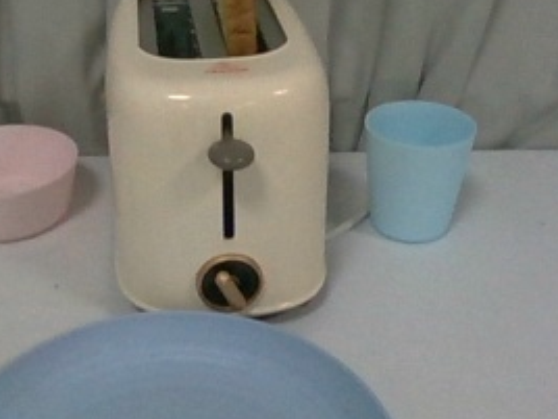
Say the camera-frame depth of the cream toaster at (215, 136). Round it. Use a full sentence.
The distance from the camera to the cream toaster at (215, 136) is 18 inches.
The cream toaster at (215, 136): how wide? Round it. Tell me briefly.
Width-wise, the cream toaster at (215, 136) comes in at 5 inches.
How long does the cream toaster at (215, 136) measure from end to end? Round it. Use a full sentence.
A ruler laid along the cream toaster at (215, 136) would read about 7 inches.
